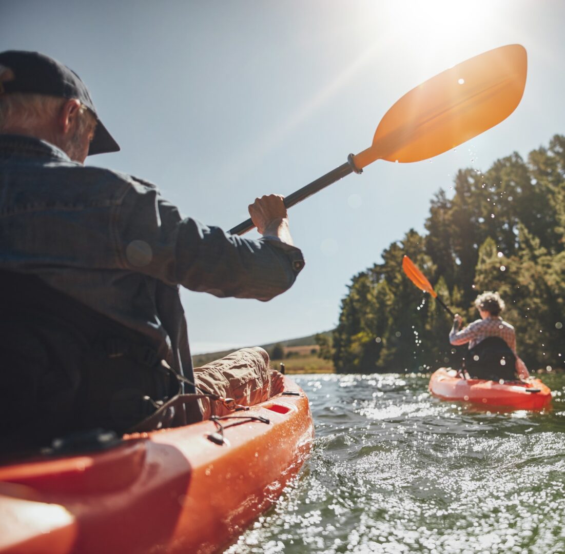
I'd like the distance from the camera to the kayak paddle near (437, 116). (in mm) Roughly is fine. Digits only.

1548

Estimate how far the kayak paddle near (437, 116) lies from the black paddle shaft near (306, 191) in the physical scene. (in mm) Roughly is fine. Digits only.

419

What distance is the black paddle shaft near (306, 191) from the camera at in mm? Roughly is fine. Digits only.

1378

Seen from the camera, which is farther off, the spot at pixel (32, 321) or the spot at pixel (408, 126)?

spot at pixel (408, 126)

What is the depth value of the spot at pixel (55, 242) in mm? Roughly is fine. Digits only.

890

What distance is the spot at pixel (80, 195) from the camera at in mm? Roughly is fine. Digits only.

892

